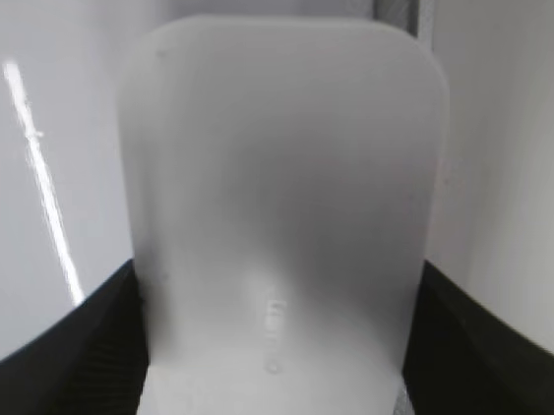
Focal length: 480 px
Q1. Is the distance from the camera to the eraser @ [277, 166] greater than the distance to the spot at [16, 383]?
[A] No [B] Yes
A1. [B] Yes

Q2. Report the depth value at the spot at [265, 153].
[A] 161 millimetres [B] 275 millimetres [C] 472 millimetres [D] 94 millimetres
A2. [D] 94 millimetres

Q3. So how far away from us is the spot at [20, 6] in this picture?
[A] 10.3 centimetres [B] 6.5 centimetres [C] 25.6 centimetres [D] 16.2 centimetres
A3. [D] 16.2 centimetres

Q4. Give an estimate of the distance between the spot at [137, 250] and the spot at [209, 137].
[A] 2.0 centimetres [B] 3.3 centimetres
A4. [B] 3.3 centimetres

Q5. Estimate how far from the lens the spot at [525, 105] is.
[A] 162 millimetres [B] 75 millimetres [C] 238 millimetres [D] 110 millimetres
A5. [A] 162 millimetres

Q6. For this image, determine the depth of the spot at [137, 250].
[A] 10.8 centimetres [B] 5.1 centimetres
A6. [A] 10.8 centimetres

